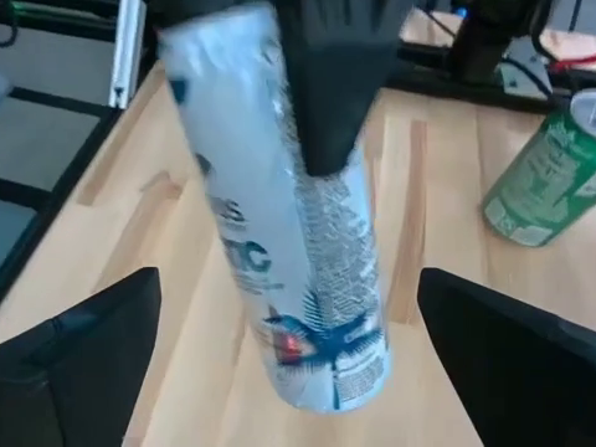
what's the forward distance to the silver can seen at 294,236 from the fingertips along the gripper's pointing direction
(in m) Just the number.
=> 0.022
